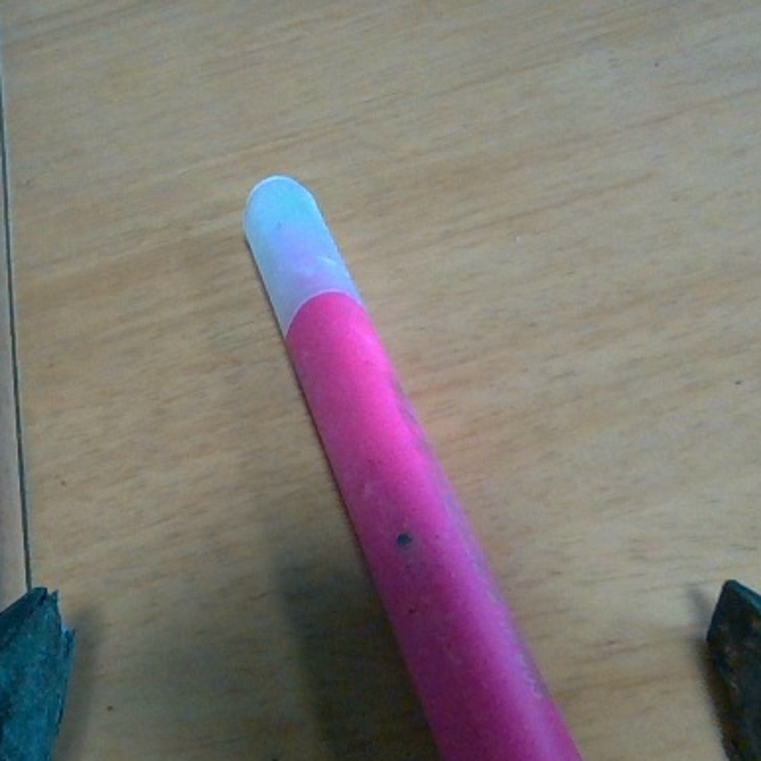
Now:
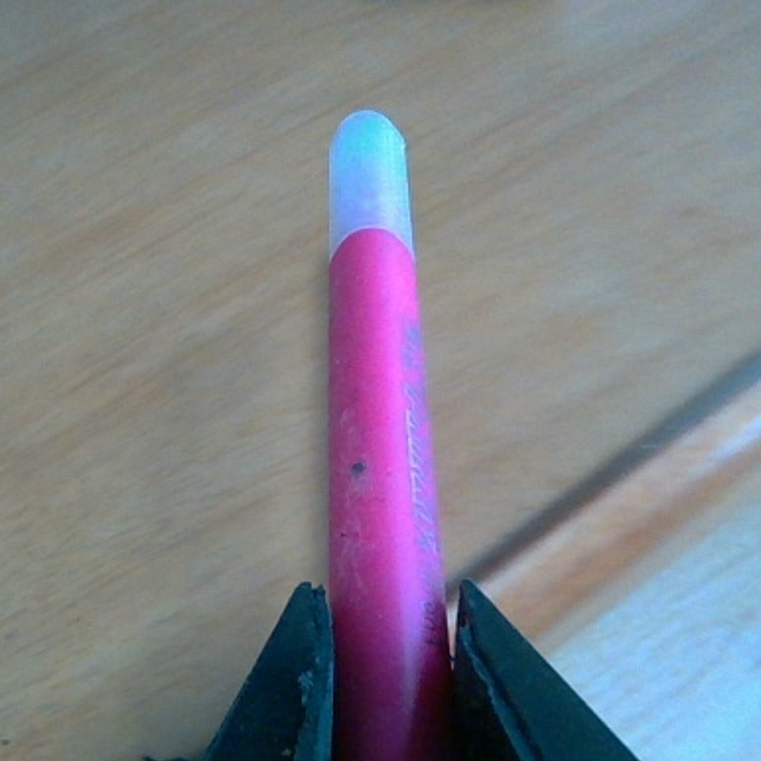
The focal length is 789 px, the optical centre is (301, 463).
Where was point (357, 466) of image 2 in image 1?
moved
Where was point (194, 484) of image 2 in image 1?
[541, 590]
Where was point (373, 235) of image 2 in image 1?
moved
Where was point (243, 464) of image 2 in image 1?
[619, 584]
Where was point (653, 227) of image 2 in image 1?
out of view
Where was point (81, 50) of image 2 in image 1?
out of view
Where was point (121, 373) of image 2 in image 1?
[447, 381]
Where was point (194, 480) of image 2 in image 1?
[542, 584]
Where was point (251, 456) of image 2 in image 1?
[631, 575]
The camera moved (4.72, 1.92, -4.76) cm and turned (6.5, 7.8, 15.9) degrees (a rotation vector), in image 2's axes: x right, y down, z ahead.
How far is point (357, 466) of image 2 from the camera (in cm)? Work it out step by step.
In image 1: it moved, so can't triangulate
Estimated depth ≈ 11.2 cm
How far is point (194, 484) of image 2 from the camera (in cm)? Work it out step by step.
In image 1: (541, 590)
Lens distortion: small
Without the rotation = (541, 590) rotated by (-6.5, -7.8, -15.9) degrees = (470, 621)
Parallax in x = 470 − 194 = 276 px
Pixels from centre = 470 − 301 = 169 px
Depth = (focal length × move right − pixels from centre × move ahead) / parallax = (789 × 4.72 − 169 × (-4.76)) / 276 = (3724.08 − (-804.44)) / 276 = 4528.52 / 276 = 16.4 cm
